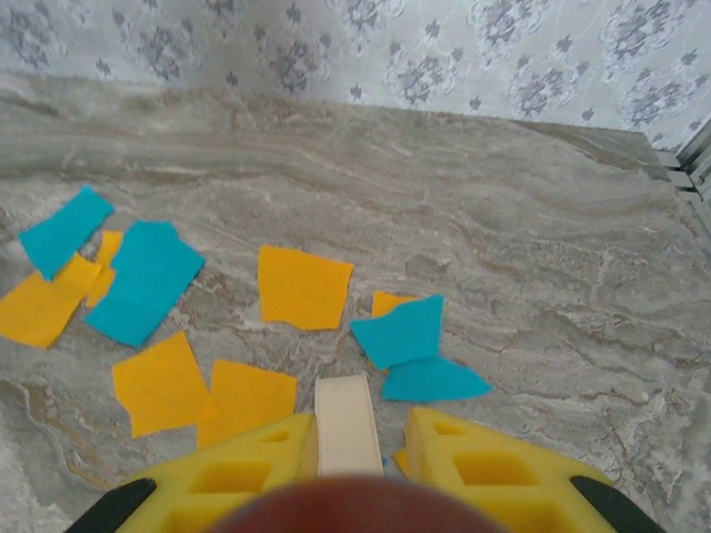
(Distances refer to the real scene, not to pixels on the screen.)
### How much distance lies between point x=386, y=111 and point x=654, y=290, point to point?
Roughly 277 millimetres in a straight line.

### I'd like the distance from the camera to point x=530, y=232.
The depth is 350 millimetres.

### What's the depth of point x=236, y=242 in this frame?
Roughly 314 millimetres from the viewpoint.

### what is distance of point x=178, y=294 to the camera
About 286 millimetres.

